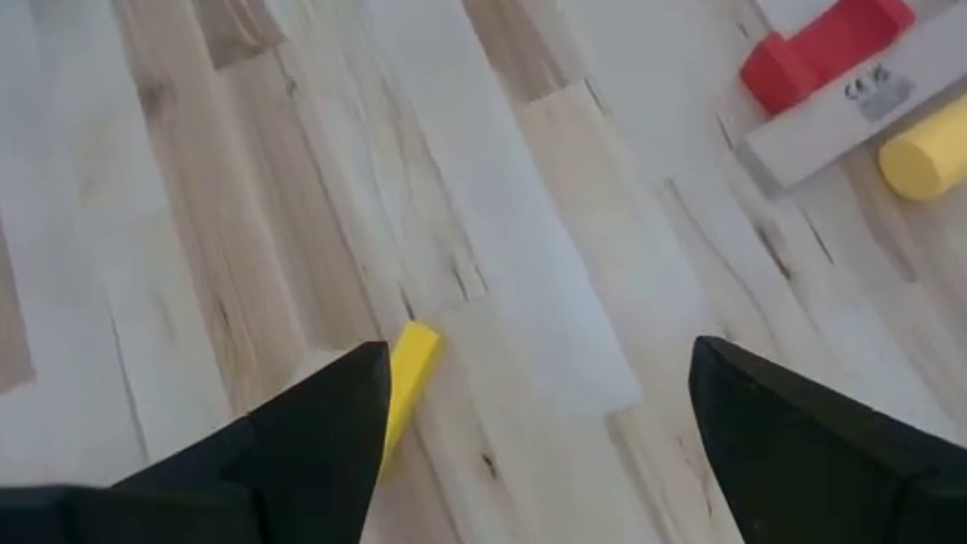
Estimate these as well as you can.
After rotating the image 180 degrees, does the yellow wedge block seen at x=418, y=344 appear to the left of the red bar block seen at x=792, y=66?
=> No
If your eyes travel up the frame, which of the yellow wedge block seen at x=418, y=344 or the red bar block seen at x=792, y=66 is the final one they meet?
=> The red bar block
If the red bar block seen at x=792, y=66 were mistakenly moved to exactly where the yellow wedge block seen at x=418, y=344 is, would it shift to the right or left?
=> Left
